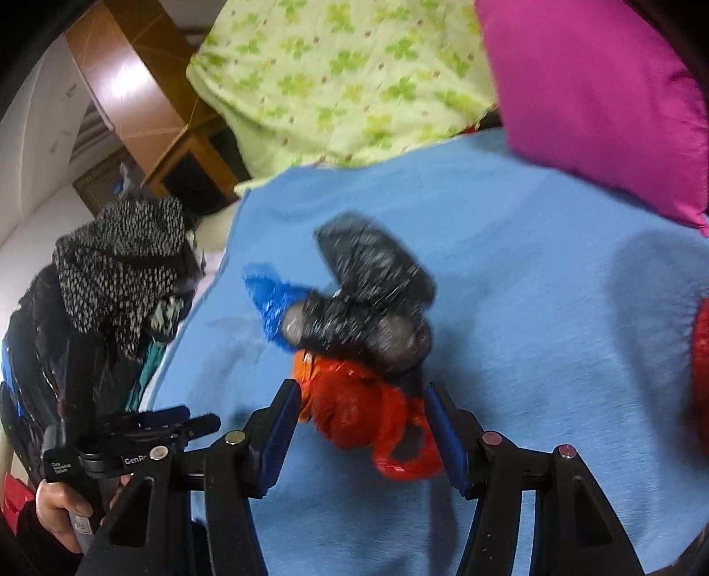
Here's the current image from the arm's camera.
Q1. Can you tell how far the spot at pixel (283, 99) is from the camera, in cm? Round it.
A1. ~71 cm.

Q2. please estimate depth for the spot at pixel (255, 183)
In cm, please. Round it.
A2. ~75 cm.

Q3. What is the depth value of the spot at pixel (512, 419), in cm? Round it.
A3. ~15 cm.

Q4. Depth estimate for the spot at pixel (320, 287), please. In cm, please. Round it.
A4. ~35 cm.

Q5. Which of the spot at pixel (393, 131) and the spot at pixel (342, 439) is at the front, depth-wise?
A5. The spot at pixel (342, 439).

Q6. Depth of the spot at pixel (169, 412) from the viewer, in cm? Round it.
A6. ~22 cm.

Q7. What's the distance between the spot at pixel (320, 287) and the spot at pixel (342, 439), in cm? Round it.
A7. ~23 cm.

